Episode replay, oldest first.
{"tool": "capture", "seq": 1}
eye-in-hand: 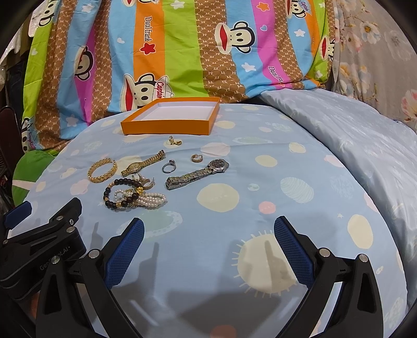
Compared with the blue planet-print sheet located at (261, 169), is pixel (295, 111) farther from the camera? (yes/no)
Yes
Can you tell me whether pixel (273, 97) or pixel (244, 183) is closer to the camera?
Pixel (244, 183)
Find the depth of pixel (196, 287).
109 millimetres
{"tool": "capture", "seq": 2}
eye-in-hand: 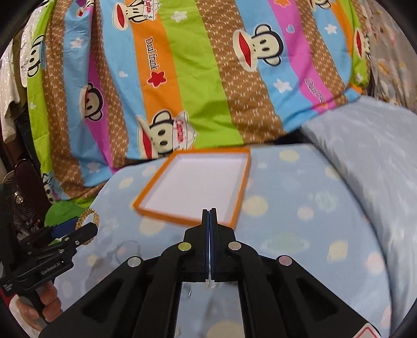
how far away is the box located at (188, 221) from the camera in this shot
256 millimetres
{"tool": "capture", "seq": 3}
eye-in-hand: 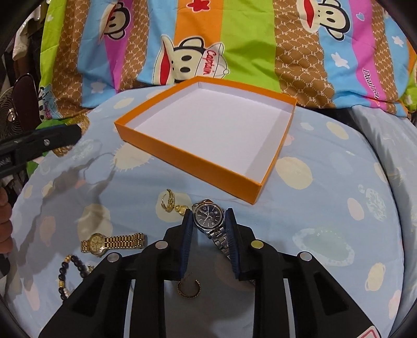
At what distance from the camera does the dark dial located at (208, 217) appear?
127 millimetres
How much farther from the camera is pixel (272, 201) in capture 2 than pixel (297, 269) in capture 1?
199 millimetres
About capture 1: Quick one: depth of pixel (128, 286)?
104 millimetres
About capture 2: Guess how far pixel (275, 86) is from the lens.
451 millimetres
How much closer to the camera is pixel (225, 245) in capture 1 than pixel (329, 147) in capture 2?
152 millimetres
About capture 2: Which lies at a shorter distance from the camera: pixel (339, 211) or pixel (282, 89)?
Pixel (339, 211)
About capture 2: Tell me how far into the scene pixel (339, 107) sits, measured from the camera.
412 millimetres
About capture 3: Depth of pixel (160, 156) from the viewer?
175 millimetres
